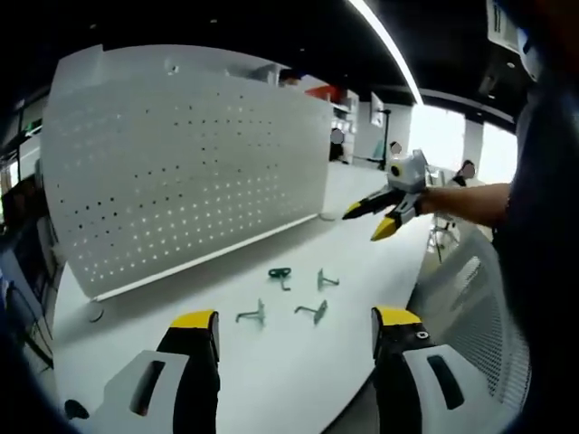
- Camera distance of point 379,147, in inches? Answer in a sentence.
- Point 379,147 lies at roughly 77.6 inches from the camera.
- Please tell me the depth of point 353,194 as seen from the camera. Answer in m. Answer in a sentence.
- The z-distance from the camera to point 353,194 is 0.907 metres.
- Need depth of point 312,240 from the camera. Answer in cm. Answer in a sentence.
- The range from the camera to point 312,240 is 49.5 centimetres.
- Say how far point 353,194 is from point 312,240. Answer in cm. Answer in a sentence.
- The straight-line distance between point 353,194 and point 312,240 is 51.2 centimetres.
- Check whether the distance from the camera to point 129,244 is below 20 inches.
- Yes.
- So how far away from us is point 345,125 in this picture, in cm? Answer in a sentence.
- Point 345,125 is at a depth of 410.1 centimetres.
